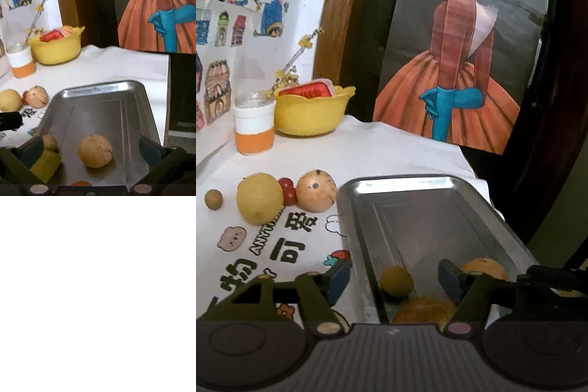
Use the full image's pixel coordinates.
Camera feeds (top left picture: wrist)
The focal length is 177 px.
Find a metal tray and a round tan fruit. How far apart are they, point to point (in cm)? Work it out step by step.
Metal tray: at (133, 103), depth: about 34.5 cm
Round tan fruit: at (94, 150), depth: about 22.2 cm
Offset in the image plane: about 9.7 cm
Depth offset = 34.5 - 22.2 = 12.3 cm
Total distance = sqrt(offset in the image plane^2 + depth offset^2) = sqrt(9.7^2 + 12.3^2) = 15.7 cm
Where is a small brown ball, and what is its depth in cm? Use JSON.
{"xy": [49, 142], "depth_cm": 26.8}
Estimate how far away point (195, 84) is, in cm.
86.8
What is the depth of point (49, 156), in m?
0.22
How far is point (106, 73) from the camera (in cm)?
50.3
